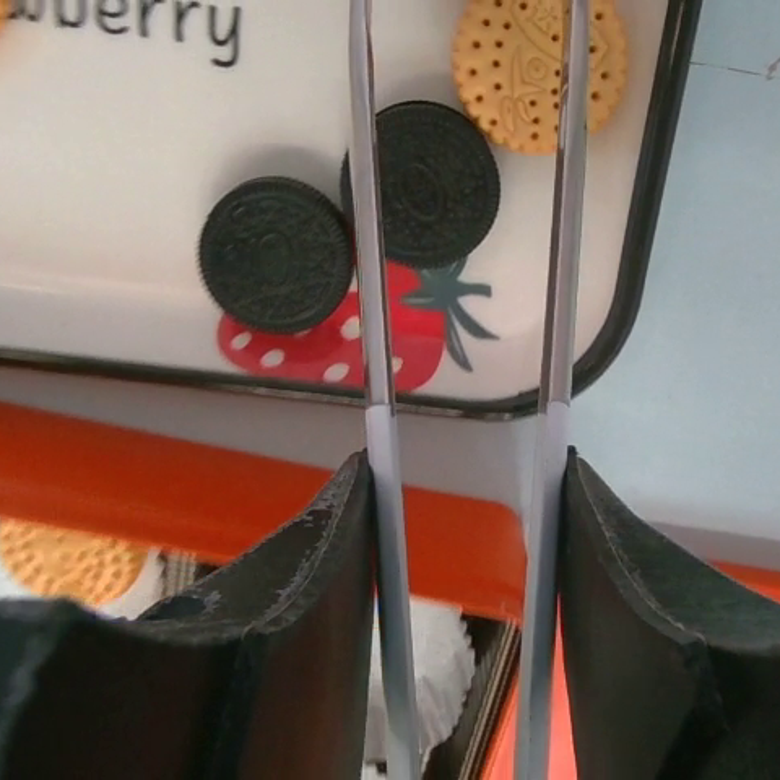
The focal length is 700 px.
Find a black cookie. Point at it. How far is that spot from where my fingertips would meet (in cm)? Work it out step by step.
Where the fingertips would meet: pixel (471, 469), depth ≈ 14.9 cm
Black cookie: pixel (441, 182), depth ≈ 20.0 cm
Ahead = object depth - fingertip depth = 20.0 - 14.9 = 5.1 cm
Right of the fingertips ≈ -0.9 cm
Down from the fingertips ≈ -7.6 cm
Straight-line distance = √(ahead² + right² + down²) = √(5.1² + (-0.9)² + (-7.6)²) = 9.2 cm
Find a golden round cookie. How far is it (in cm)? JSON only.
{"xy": [73, 564], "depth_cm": 23.7}
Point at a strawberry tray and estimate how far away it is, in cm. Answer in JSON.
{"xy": [5, 182], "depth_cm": 20.7}
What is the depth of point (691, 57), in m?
0.203
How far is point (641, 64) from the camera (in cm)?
19.3
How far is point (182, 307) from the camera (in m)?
0.221
